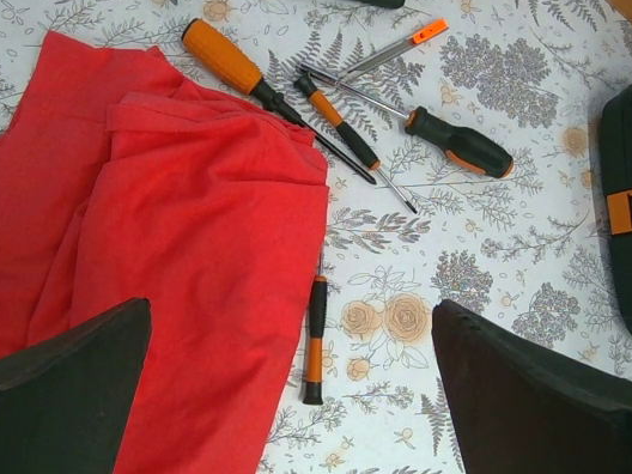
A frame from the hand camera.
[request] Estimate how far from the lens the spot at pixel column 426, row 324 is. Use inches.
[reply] about 15.0 in
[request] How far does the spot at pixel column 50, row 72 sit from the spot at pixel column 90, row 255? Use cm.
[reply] about 13.7 cm
